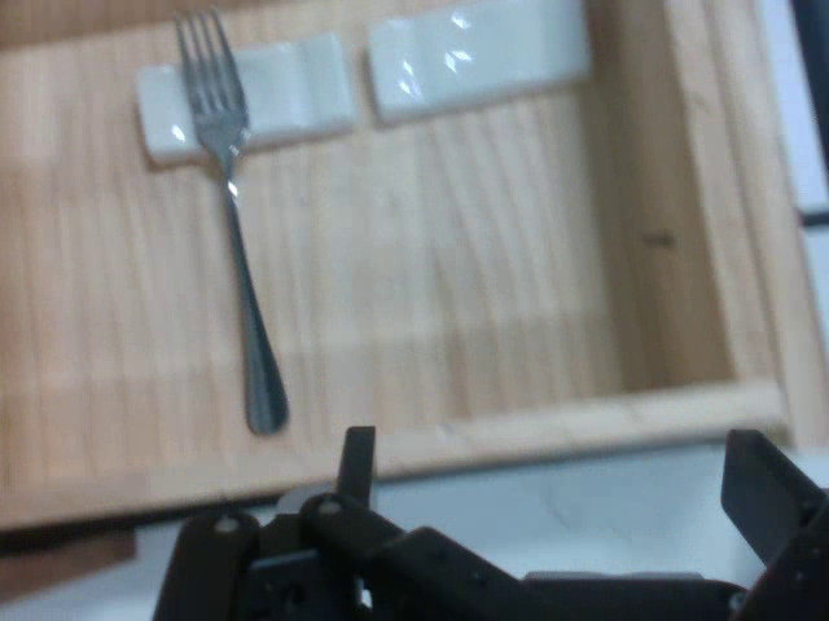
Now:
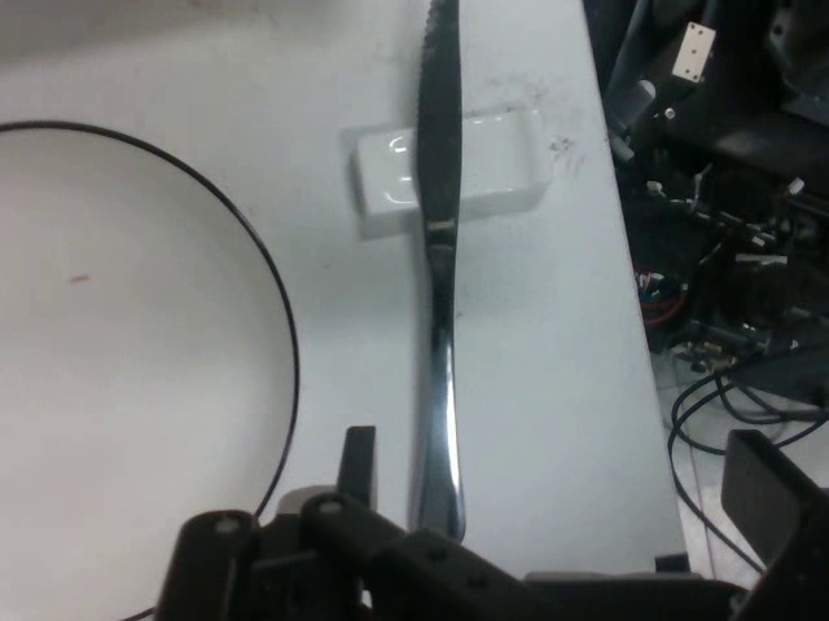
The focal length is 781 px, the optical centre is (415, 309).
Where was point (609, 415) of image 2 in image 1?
out of view
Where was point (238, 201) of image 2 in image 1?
out of view
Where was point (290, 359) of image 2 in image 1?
out of view
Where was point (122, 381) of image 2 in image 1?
out of view
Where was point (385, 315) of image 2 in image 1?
out of view
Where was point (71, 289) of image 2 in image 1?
out of view
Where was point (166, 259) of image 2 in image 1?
out of view
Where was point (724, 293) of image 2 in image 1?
out of view
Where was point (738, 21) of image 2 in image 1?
out of view
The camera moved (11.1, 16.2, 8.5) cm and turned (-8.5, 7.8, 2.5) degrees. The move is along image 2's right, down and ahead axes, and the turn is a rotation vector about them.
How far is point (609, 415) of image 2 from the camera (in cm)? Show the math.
Match in image 1: out of view, so can't triangulate
Estimated depth: about 30.3 cm
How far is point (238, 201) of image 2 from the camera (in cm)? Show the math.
Match in image 1: out of view, so can't triangulate
Estimated depth: about 30.0 cm
